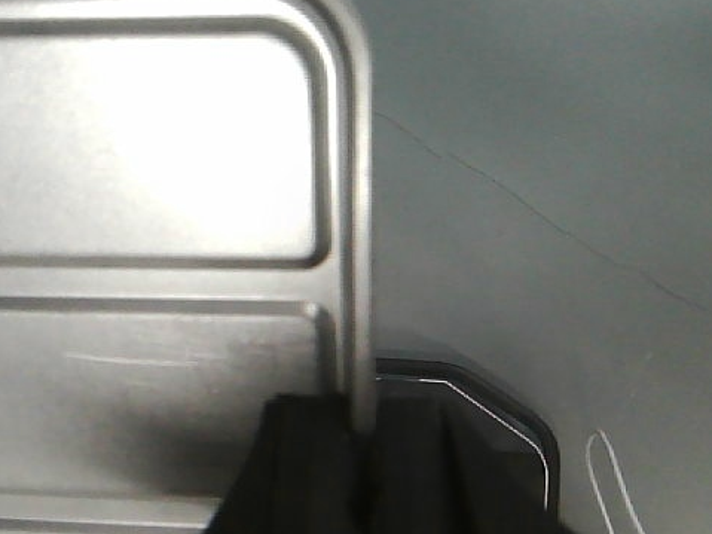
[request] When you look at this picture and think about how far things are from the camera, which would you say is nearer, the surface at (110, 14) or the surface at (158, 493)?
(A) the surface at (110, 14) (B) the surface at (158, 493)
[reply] (A) the surface at (110, 14)
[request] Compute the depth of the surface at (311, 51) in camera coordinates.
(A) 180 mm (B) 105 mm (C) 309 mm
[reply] (B) 105 mm
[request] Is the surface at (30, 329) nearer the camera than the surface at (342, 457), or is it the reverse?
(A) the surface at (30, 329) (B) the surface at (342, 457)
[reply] (B) the surface at (342, 457)
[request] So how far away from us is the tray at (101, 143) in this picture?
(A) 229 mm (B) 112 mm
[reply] (B) 112 mm
